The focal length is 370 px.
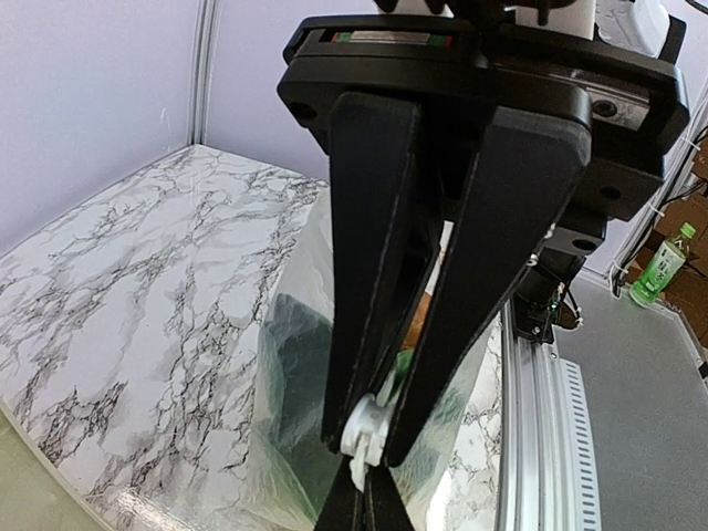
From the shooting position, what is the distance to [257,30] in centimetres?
64.2

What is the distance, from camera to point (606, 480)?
32.9cm

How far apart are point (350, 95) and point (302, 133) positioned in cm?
72.5

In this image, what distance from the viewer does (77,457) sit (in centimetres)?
23.6

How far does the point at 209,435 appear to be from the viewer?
0.978 ft

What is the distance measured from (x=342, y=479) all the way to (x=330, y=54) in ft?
0.327

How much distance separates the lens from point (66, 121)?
0.438 meters

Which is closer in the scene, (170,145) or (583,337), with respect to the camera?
(583,337)

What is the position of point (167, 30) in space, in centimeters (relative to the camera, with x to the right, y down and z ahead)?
(-38.0, -47.6, 56.0)

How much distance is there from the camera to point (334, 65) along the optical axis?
7.8 centimetres

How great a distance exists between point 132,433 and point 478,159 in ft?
1.154

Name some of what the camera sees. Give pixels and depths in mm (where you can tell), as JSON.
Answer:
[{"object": "bag", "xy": [299, 375]}, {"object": "zipper", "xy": [370, 441], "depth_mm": 77}, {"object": "metal rail", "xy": [535, 433], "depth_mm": 374}]

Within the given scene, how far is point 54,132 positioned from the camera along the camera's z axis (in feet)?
1.382

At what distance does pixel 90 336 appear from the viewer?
33.5 cm

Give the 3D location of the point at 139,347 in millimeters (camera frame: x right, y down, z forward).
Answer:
(-236, 80, 346)

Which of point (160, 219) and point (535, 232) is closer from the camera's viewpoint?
point (535, 232)

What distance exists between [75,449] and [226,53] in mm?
775
